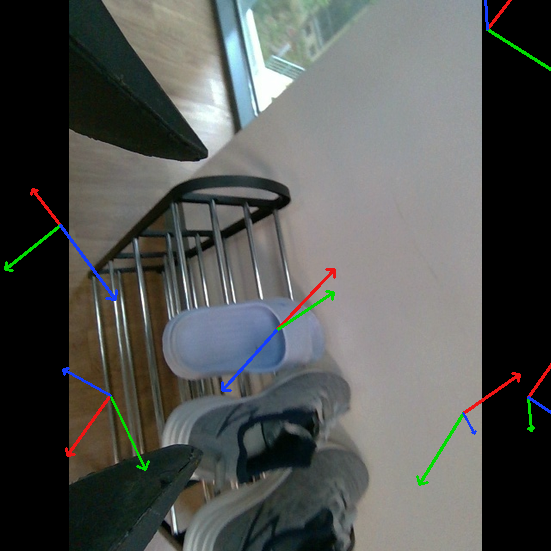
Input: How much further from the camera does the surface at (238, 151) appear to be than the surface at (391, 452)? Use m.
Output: 0.220 m
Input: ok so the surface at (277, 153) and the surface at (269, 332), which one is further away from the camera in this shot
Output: the surface at (277, 153)
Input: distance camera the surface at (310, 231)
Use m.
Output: 0.528 m
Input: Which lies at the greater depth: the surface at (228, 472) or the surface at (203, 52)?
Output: the surface at (203, 52)
